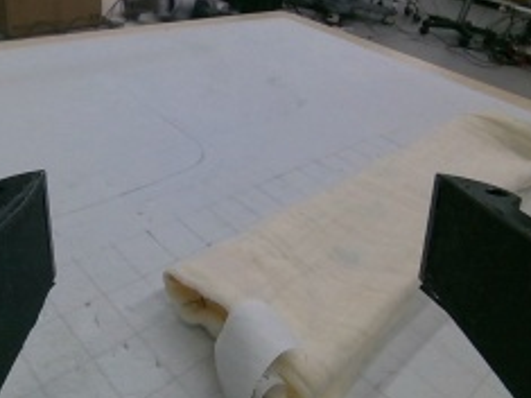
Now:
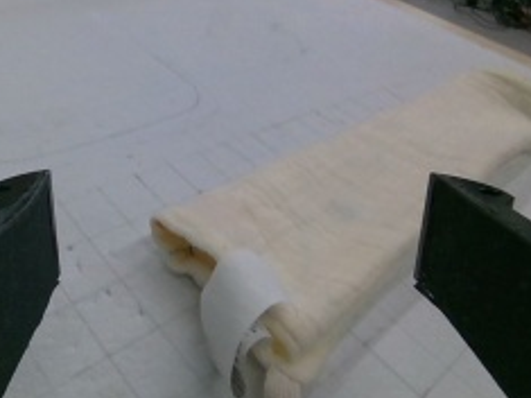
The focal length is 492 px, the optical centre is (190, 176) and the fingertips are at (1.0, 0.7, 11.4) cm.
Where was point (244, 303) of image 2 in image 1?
[256, 352]
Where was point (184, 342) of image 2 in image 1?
[200, 392]
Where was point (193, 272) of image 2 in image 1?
[206, 323]
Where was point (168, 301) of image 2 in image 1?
[183, 353]
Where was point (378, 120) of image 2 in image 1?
[376, 167]
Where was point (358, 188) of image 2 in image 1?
[360, 234]
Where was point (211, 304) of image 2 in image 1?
[224, 353]
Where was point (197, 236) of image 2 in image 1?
[208, 287]
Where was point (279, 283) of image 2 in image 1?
[289, 330]
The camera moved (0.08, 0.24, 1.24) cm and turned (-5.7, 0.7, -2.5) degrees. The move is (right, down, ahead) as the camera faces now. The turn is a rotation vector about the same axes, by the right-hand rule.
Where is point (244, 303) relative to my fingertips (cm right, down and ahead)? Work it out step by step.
In image 1: (256, 352)
Lens distortion: small
With the camera's turn undone = (256, 352) rotated by (5.7, -0.7, 2.5) degrees = (242, 301)
Shift in x = 242 − 244 = -2 px, too small to triangulate
Depth by eye ≈ 14.7 cm
Right of the camera = (x − centre x) × depth ÷ focal length = (244 − 190) × 14.7 ÷ 492 = 1.6 cm
Down from the camera = (y − centre y) × depth ÷ focal length = (303 − 176) × 14.7 ÷ 492 = 3.8 cm
From the fingertips = (right, down, depth) − fingertips = (1.6, 3.8, 14.7) − (1.0, 0.7, 11.4) = (0.6, 3.1, 3.3) cm
Would closing now pinch that exact spot? no
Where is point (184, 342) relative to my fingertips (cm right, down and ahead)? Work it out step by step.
In image 1: (200, 392)
Lens distortion: small
With the camera's turn undone = (200, 392) rotated by (5.7, -0.7, 2.5) degrees = (186, 336)
Shift in y = 336 − 342 = -6 px, too small to triangulate
Depth by eye ≈ 16.8 cm
Right of the camera = (x − centre x) × depth ÷ focal length = (184 − 190) × 16.8 ÷ 492 = -0.2 cm
Down from the camera = (y − centre y) × depth ÷ focal length = (342 − 176) × 16.8 ÷ 492 = 5.7 cm
From the fingertips = (right, down, depth) − fingertips = (-0.2, 5.7, 16.8) − (1.0, 0.7, 11.4) = (-1.2, 5.0, 5.4) cm
Would closing now pinch that exact spot? no
